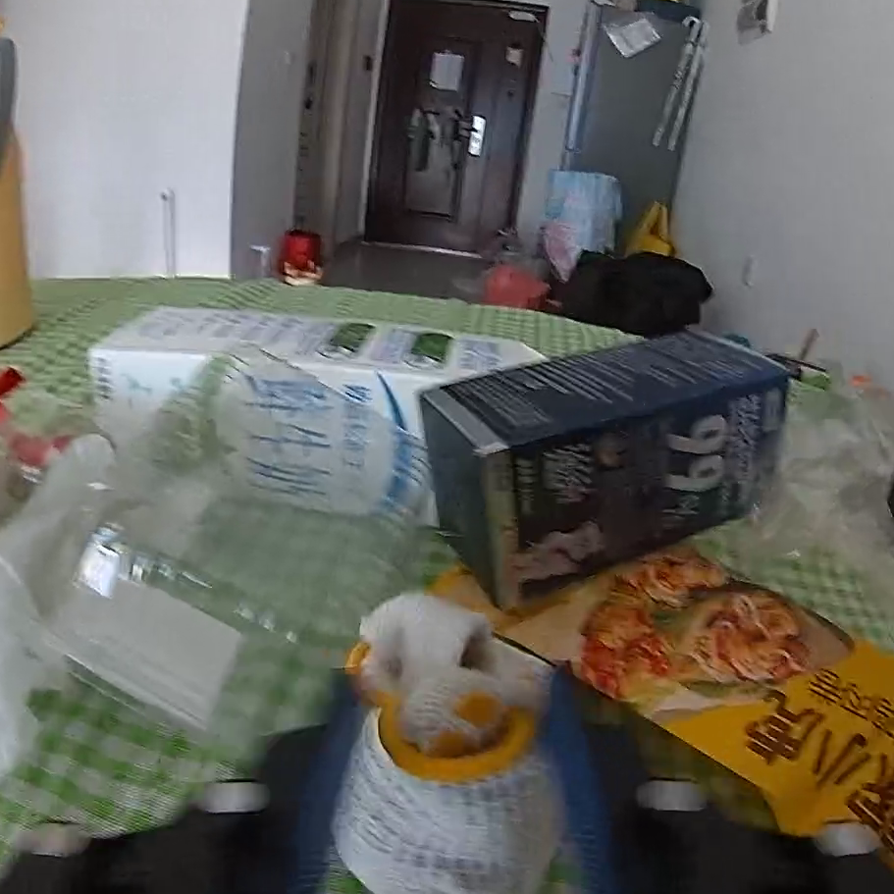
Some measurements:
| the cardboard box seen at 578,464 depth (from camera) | 0.180 metres |
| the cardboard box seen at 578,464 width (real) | 0.074 metres |
